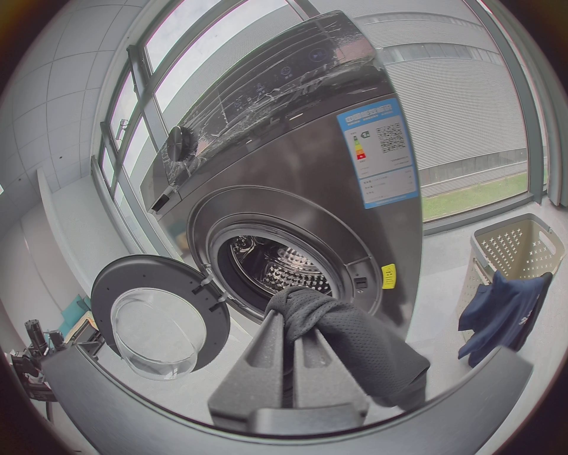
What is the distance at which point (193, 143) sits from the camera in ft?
0.67

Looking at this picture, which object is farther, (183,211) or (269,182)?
(183,211)

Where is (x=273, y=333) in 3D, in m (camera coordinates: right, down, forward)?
(-0.005, 0.050, 0.064)

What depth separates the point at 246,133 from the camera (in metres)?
0.17

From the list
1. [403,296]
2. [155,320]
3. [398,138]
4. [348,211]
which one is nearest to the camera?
[398,138]

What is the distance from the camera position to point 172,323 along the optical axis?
0.31 metres

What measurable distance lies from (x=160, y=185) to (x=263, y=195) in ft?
0.86

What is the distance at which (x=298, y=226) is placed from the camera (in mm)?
235

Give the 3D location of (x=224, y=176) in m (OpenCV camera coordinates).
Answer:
(-0.092, -0.078, 0.220)

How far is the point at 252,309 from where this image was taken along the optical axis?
1.418 ft

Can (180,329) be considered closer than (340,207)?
No

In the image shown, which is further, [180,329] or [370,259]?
[180,329]

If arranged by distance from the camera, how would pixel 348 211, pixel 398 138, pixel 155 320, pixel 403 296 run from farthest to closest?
1. pixel 155 320
2. pixel 403 296
3. pixel 348 211
4. pixel 398 138

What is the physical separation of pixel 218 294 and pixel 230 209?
0.31m

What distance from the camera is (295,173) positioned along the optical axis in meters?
0.18

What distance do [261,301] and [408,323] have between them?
0.41 metres

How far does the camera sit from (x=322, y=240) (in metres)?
0.23

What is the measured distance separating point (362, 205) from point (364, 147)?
6.8cm

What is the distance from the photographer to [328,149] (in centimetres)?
15.7

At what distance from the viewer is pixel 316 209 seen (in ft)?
0.67

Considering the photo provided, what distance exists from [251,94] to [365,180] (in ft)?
0.55

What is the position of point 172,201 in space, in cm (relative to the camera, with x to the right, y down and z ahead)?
(-25.9, -5.9, 30.2)

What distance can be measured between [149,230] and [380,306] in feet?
10.37
